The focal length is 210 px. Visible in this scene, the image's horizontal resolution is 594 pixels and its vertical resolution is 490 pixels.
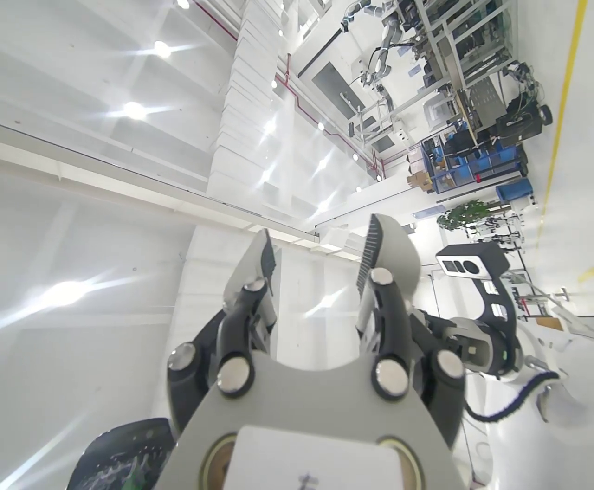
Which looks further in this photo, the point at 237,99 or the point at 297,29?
the point at 297,29

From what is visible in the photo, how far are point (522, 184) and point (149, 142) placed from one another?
23.404ft

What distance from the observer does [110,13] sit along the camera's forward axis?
3.360 meters

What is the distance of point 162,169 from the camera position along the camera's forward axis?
3.965m

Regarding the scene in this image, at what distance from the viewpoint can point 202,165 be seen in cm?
439.0

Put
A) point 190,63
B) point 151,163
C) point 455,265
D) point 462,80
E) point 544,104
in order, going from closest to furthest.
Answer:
1. point 455,265
2. point 544,104
3. point 462,80
4. point 151,163
5. point 190,63

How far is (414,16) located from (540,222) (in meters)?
4.301

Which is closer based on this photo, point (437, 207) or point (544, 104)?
point (544, 104)

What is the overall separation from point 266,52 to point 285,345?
7219 millimetres

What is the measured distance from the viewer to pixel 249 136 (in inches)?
187.28

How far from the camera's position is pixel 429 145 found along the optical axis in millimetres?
4531

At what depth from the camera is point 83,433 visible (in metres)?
2.723

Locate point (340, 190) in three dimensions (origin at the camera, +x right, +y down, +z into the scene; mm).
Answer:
(855, -1276, 6949)

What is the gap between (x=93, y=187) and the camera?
3.330 metres

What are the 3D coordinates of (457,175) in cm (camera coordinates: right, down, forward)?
(297.4, -112.1, 428.6)

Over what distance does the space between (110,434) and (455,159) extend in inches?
207.09

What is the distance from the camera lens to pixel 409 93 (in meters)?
4.782

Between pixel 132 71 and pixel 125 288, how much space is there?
377.9 centimetres

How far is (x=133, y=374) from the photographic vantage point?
354.2 cm

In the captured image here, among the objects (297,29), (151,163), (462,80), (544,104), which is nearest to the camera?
(544,104)

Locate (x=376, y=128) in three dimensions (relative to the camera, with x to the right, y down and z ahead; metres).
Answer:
(1.239, -2.023, 4.130)

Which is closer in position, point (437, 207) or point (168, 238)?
point (168, 238)

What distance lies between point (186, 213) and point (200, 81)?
280.4 centimetres
